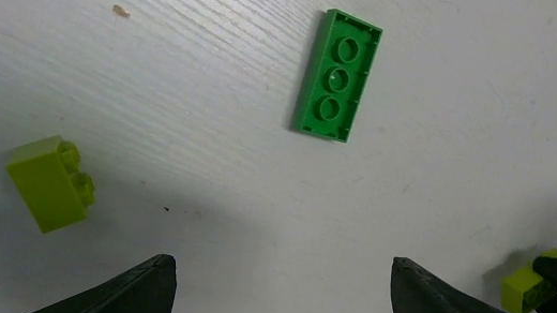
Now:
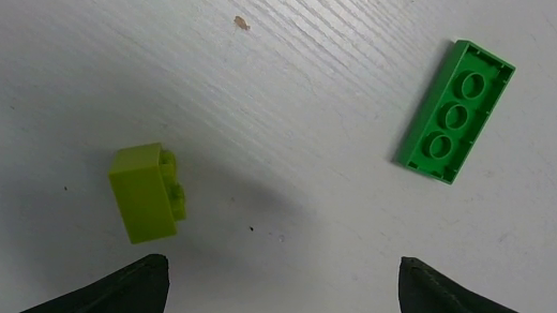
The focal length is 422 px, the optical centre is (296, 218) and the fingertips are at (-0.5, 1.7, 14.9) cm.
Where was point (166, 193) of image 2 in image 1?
[70, 180]
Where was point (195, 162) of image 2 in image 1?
[98, 152]
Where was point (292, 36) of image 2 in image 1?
[173, 20]
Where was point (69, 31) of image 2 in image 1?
out of view
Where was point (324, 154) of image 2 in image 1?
[223, 129]
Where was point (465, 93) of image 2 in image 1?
[343, 58]
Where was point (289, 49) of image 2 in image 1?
[172, 33]
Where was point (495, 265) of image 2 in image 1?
[404, 214]
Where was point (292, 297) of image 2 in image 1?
[221, 271]
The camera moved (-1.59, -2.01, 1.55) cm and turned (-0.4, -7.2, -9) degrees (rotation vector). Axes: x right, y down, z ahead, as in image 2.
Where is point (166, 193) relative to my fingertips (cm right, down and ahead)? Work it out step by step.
In image 1: (70, 180)
Lens distortion: small
Without the rotation = (70, 180) rotated by (0.4, 7.2, 9) degrees = (142, 150)
Disparity in y = 150 - 193 = -43 px
Pixels from centre = 150 - 218 = -68 px
Depth = (focal length * move down - pixels from centre * move ahead) / disparity = (422 * (-2.01) - (-68) * 1.55) / (-43) = (-848.22 - (-105.4)) / (-43) = -742.82 / (-43) = 17.3 cm
Right of the camera = (x - centre x) * depth / focal length = (166 - 296) * 17.3 / 422 = -5.3 cm
Down from the camera = (y - centre y) * depth / focal length = (193 - 218) * 17.3 / 422 = -1.0 cm
Offset = (right, down, depth) - fingertips = (-5.3, -1.0, 17.3) - (-0.5, 1.7, 14.9) = (-4.8, -2.7, 2.4) cm
If I closed now, would that point be between the fingertips? no
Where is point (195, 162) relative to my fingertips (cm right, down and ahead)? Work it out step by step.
In image 1: (98, 152)
Lens distortion: small
Without the rotation = (98, 152) rotated by (0.4, 7.2, 9) degrees = (171, 127)
Disparity in y = 127 - 162 = -35 px
Pixels from centre = 127 - 218 = -91 px
Depth = (focal length * move down - pixels from centre * move ahead) / disparity = (422 * (-2.01) - (-91) * 1.55) / (-35) = (-848.22 - (-141.05)) / (-35) = -707.17 / (-35) = 20.2 cm
Right of the camera = (x - centre x) * depth / focal length = (195 - 296) * 20.2 / 422 = -4.8 cm
Down from the camera = (y - centre y) * depth / focal length = (162 - 218) * 20.2 / 422 = -2.7 cm
Offset = (right, down, depth) - fingertips = (-4.8, -2.7, 20.2) - (-0.5, 1.7, 14.9) = (-4.3, -4.4, 5.3) cm
If I closed now, would that point be between the fingertips? no
